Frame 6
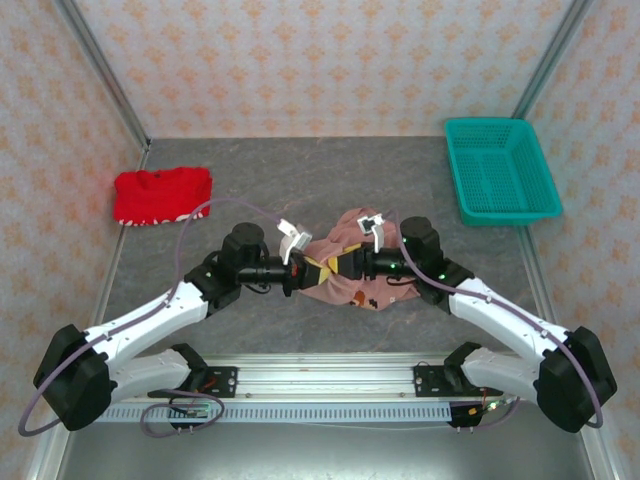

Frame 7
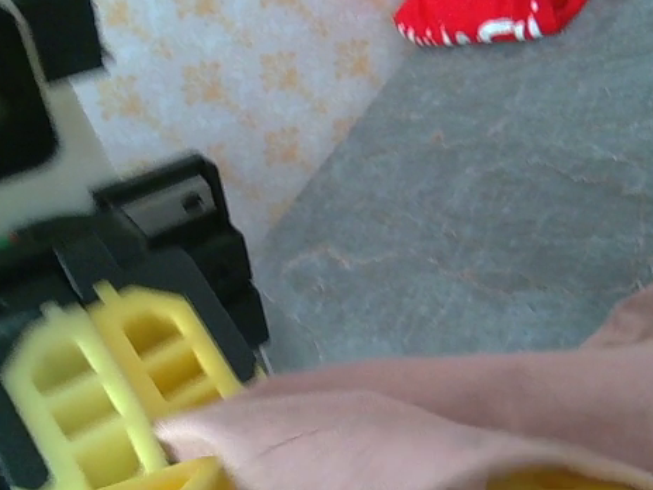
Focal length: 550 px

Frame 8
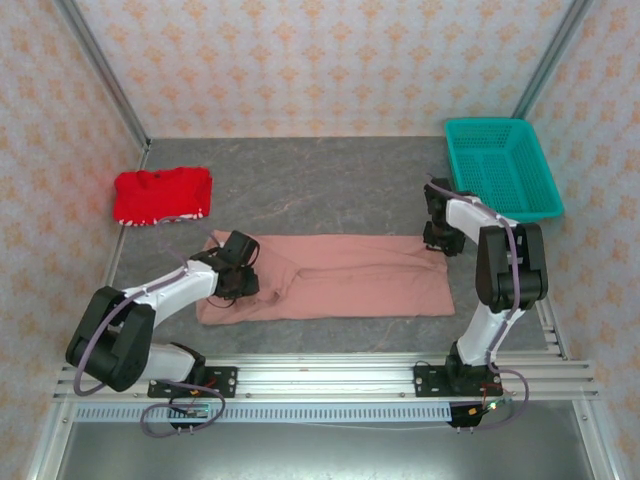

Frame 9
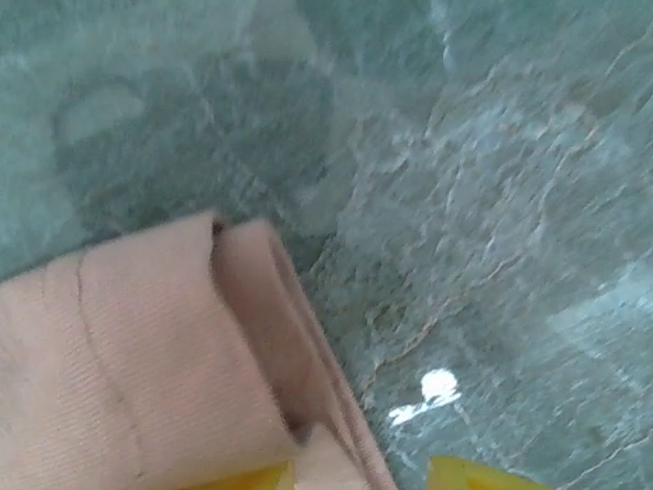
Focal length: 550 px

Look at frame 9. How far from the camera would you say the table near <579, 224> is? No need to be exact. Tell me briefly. Looks like 104 mm.
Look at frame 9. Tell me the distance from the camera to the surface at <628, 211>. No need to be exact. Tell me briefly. The depth is 105 mm.
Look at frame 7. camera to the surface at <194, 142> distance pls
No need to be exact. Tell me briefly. About 682 mm.
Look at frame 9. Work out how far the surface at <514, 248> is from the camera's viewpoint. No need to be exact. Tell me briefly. Roughly 103 mm from the viewpoint.
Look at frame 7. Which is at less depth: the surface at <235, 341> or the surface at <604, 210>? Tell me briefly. Looks like the surface at <235, 341>.
